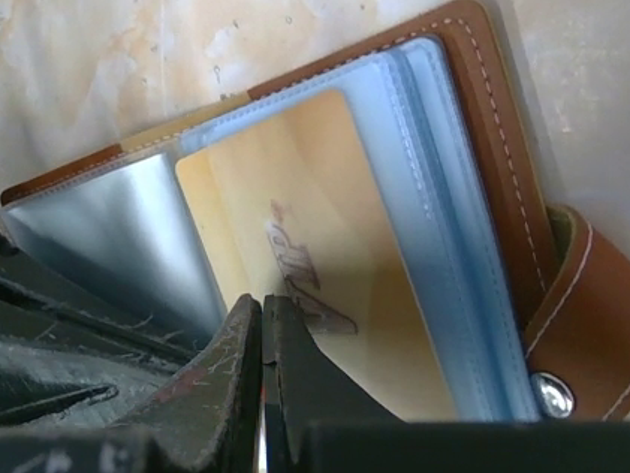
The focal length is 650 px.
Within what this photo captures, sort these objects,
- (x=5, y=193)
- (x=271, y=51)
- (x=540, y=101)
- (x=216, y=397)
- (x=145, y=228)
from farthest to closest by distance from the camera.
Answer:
(x=5, y=193), (x=145, y=228), (x=271, y=51), (x=540, y=101), (x=216, y=397)

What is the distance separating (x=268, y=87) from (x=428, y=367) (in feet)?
0.24

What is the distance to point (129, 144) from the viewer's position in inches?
7.08

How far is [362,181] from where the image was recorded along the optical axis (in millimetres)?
130

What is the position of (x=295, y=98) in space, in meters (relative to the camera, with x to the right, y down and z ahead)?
(-0.004, -0.029, 0.134)

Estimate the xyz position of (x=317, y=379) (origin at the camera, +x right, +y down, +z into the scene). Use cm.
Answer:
(0.0, 2.1, 9.5)

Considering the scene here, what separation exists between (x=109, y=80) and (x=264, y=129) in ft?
0.21

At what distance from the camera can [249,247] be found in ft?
0.50

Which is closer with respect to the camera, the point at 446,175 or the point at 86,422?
the point at 446,175

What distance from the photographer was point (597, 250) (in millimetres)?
115

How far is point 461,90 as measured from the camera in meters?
0.12

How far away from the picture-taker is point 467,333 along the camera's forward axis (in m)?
0.13

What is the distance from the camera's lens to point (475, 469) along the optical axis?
33mm

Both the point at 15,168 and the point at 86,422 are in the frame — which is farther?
the point at 15,168

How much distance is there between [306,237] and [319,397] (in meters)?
0.06

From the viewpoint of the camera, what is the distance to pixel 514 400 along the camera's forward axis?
0.415 feet

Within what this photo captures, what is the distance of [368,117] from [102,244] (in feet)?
0.30

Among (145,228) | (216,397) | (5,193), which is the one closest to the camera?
(216,397)

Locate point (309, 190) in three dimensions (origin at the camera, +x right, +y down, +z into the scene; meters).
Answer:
(-0.001, -0.010, 0.138)

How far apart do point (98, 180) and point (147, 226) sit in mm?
19

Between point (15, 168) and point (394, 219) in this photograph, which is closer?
point (394, 219)

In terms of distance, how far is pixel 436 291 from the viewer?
0.423ft
